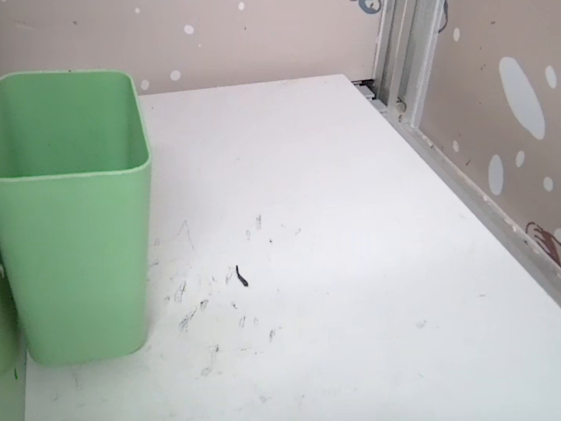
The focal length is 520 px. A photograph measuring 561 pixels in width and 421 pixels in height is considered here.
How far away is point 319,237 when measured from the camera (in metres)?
0.327

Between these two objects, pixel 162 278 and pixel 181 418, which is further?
pixel 162 278

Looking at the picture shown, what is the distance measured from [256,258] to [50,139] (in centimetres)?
13.0

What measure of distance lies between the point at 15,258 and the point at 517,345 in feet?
0.776

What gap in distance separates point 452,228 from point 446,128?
0.174 metres

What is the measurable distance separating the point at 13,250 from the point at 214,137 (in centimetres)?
24.0

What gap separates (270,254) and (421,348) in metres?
0.096

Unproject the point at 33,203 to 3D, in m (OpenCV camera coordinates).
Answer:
(-0.087, -0.002, 0.175)

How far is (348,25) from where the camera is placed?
0.506 m

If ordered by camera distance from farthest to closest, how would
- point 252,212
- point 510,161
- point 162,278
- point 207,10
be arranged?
point 207,10 > point 510,161 > point 252,212 > point 162,278

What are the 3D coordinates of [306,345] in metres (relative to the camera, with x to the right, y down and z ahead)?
(0.011, 0.062, 0.262)

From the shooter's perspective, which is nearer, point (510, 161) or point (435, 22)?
point (510, 161)

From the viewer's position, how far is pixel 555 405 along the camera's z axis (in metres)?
0.248

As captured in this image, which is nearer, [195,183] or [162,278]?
[162,278]

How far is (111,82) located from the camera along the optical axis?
0.247m

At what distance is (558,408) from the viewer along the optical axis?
0.811ft

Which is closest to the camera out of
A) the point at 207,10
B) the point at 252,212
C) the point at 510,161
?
the point at 252,212

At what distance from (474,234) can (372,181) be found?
74 millimetres

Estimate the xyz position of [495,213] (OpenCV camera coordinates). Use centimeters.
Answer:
(16.5, 0.2, 43.5)

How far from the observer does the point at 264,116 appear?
439 mm

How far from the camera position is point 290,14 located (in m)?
0.484

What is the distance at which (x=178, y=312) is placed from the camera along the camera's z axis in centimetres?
27.1

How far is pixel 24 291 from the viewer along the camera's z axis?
0.200 meters
